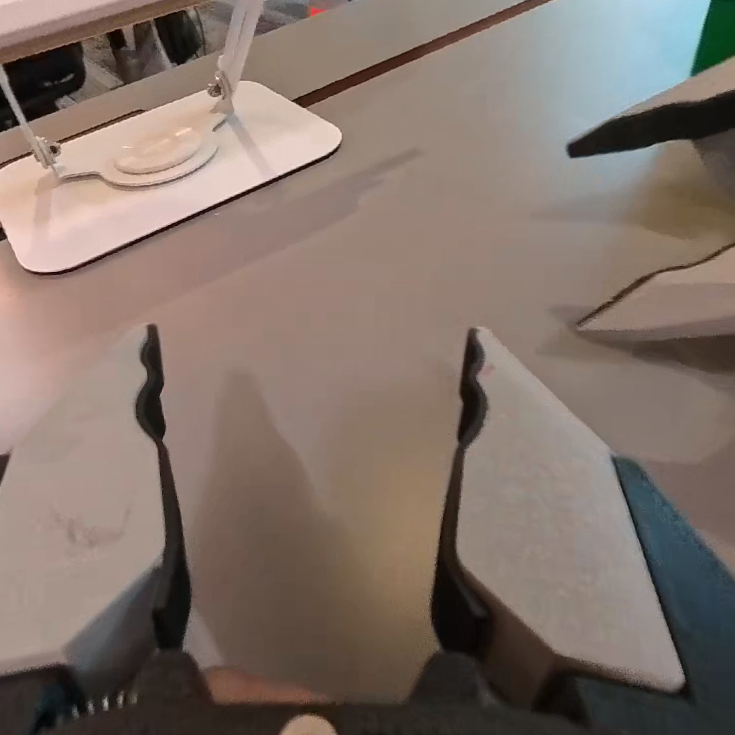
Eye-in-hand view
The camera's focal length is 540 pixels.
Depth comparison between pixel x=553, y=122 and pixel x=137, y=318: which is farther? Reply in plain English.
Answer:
Of pixel x=553, y=122 and pixel x=137, y=318, the one farther from the camera is pixel x=553, y=122.
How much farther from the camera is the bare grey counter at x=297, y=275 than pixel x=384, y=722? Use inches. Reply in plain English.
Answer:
The depth of the bare grey counter at x=297, y=275 exceeds that of pixel x=384, y=722 by 9.1 inches.
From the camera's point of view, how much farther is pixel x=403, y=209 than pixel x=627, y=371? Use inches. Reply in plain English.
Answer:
With pixel x=627, y=371 set to zero depth, pixel x=403, y=209 sits at 3.5 inches.
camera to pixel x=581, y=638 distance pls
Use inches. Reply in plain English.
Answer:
Pixel x=581, y=638 sits 2.6 inches from the camera.
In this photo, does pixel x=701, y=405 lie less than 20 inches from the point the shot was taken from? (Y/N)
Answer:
Y.
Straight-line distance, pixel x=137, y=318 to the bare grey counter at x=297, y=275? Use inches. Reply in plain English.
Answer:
The segment joining pixel x=137, y=318 and the bare grey counter at x=297, y=275 has a length of 3.4 inches.
